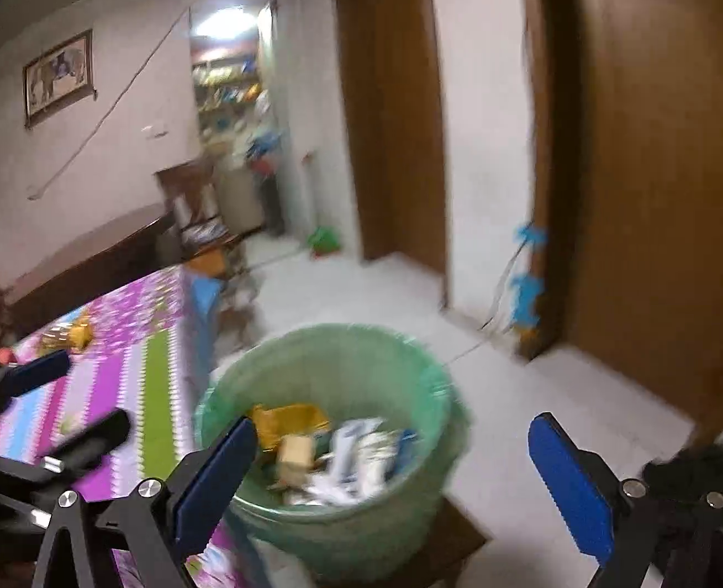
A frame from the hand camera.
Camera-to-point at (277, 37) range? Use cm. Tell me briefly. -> Looks like 202.1 cm.
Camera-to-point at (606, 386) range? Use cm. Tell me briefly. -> Looks like 108.1 cm.
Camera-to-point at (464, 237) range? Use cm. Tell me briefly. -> Looks like 144.8 cm.
